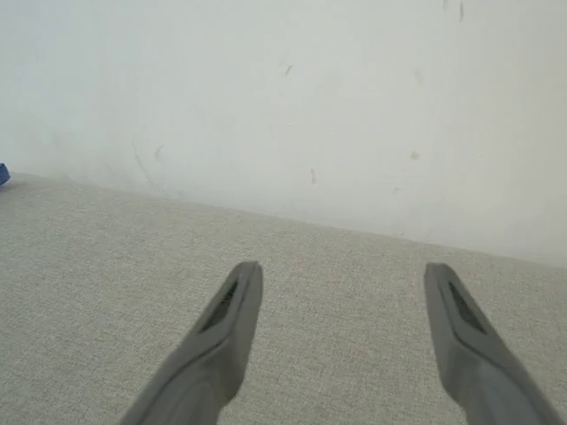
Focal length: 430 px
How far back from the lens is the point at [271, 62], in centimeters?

50.0 centimeters

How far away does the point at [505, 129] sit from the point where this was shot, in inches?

16.6 inches

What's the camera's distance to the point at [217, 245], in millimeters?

400 millimeters

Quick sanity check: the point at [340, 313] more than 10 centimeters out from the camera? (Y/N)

Y

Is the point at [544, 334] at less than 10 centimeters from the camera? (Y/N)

N

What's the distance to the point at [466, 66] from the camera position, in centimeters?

41.3 centimeters

